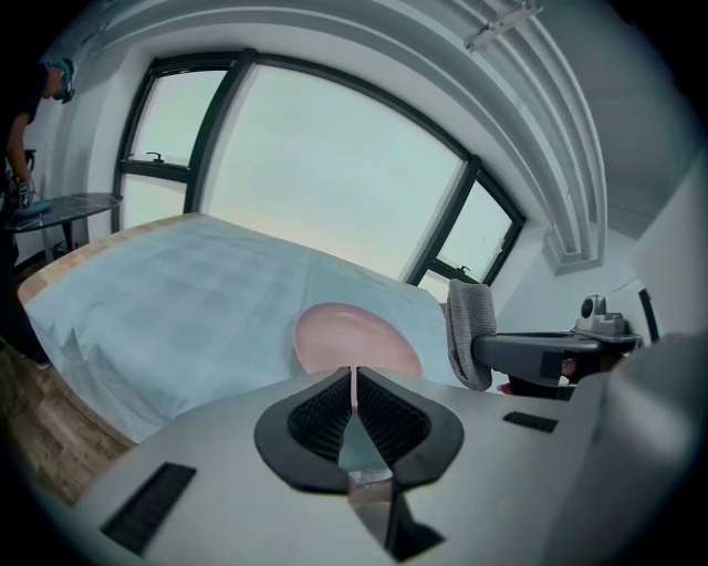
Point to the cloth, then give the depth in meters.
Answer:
(470, 331), 0.127 meters

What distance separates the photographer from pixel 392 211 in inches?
42.10

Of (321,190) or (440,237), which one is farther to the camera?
(440,237)

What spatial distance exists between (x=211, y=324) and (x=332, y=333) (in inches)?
8.67

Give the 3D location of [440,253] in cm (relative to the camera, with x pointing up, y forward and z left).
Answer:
(24.1, 123.1, -69.4)

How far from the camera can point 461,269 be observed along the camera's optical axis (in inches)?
52.49

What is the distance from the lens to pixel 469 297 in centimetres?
13.7

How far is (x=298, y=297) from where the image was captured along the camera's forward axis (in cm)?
38.9

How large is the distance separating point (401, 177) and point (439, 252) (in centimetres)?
63.9

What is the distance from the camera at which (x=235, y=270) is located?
367 mm

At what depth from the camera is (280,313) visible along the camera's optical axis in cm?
31.8

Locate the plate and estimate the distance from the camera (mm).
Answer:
[354,339], 348 mm

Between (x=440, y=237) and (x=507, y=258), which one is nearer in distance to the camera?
(x=440, y=237)

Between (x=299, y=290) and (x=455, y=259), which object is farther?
(x=455, y=259)

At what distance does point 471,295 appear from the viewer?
137 mm

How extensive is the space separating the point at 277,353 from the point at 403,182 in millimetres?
1181

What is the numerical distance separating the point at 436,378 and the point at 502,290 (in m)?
1.556

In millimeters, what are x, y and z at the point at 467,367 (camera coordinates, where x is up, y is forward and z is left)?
(-70, 116, -95)

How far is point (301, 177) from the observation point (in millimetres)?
901
